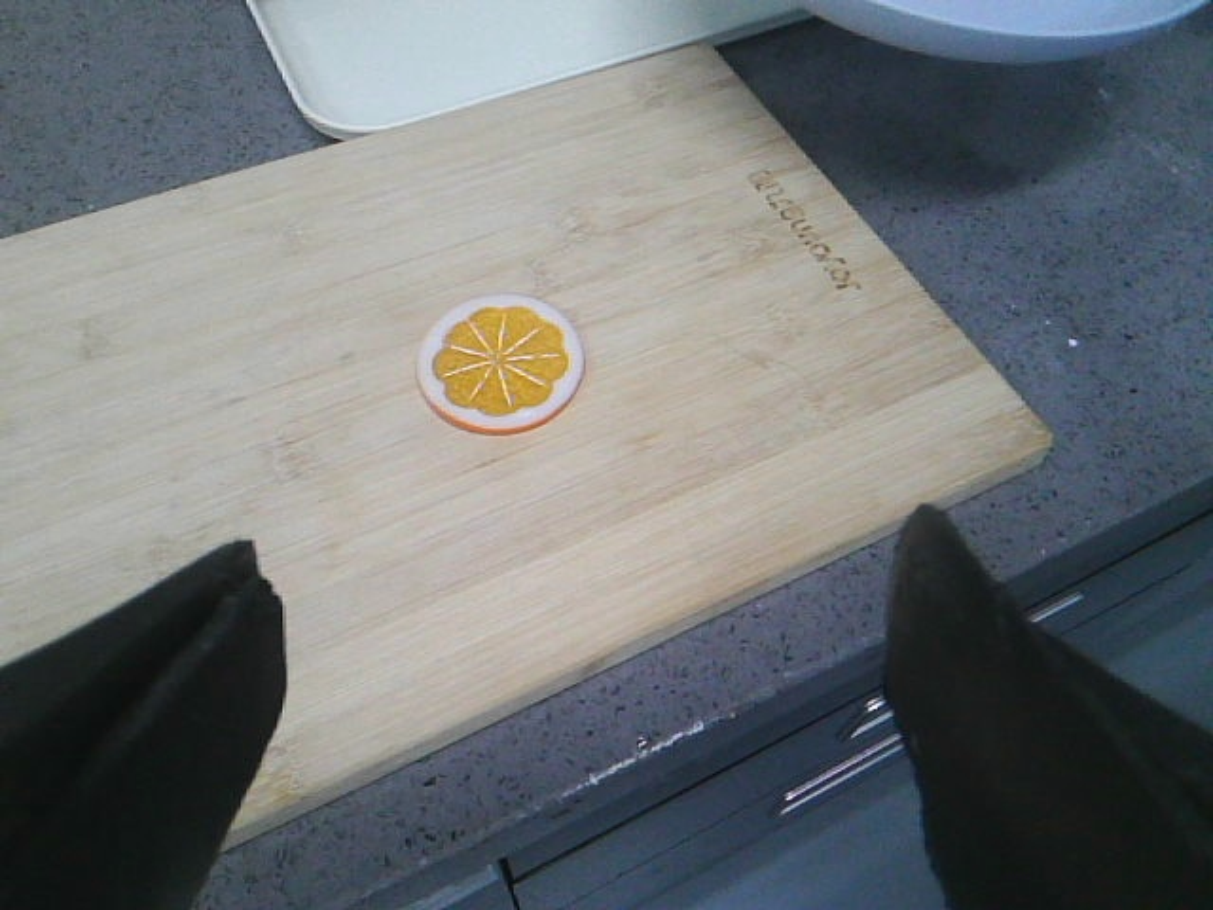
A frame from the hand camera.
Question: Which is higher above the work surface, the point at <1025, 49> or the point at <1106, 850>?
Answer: It's the point at <1106, 850>.

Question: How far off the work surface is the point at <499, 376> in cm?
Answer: It's 1.6 cm up.

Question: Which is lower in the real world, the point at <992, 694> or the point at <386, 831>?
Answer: The point at <386, 831> is lower.

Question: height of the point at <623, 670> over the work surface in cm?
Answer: It's 0.0 cm up.

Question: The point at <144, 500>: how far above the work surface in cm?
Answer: It's 1.5 cm up.

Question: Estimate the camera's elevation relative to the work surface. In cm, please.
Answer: The camera is at 27.3 cm.

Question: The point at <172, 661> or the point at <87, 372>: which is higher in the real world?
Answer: It's the point at <172, 661>.

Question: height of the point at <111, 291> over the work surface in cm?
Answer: Its height is 1.6 cm.

